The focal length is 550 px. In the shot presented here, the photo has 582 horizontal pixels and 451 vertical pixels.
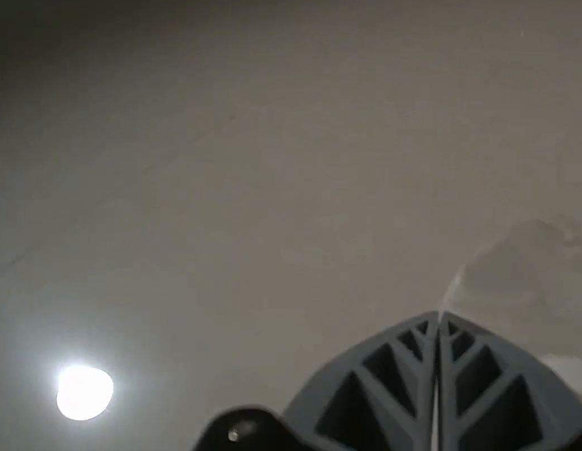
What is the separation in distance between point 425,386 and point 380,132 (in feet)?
0.96

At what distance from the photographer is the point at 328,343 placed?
255mm

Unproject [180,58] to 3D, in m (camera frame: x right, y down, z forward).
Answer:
(-0.119, -0.172, 0.585)

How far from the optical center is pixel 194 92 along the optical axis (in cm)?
50.9

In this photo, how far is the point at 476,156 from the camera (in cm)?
32.1

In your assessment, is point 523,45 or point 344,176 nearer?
point 344,176

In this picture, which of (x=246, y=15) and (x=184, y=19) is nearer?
(x=246, y=15)

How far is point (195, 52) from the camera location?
591 millimetres

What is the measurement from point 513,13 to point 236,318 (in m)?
0.38

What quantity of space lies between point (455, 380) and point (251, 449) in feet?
0.12

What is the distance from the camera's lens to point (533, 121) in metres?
0.33

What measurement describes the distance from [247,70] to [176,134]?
0.10m

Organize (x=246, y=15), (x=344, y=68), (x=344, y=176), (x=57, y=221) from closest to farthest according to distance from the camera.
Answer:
(x=344, y=176)
(x=57, y=221)
(x=344, y=68)
(x=246, y=15)

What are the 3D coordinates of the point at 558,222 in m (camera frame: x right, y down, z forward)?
(0.135, 0.001, 0.261)

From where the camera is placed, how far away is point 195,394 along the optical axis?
258mm

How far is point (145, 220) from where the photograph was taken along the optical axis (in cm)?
37.5

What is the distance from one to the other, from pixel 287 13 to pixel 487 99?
0.32 meters

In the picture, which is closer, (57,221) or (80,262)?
(80,262)

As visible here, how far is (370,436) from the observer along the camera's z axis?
0.317 ft

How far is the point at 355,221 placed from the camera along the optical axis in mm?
312

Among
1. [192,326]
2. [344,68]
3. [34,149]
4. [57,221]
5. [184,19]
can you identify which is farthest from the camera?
[184,19]

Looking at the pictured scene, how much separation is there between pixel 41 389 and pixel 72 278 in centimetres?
7.9

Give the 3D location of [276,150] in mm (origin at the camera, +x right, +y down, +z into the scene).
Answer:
(-12, -52, 394)
